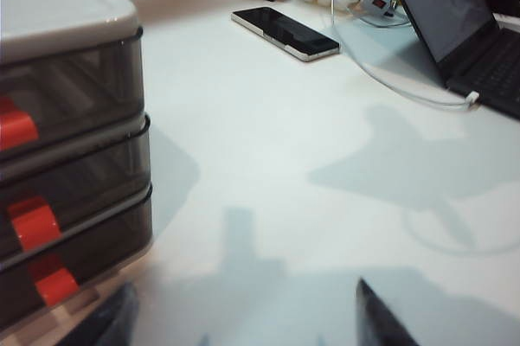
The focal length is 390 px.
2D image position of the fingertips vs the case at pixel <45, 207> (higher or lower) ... Lower.
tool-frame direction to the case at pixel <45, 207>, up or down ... Down.
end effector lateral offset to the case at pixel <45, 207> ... 9.8 cm to the left.
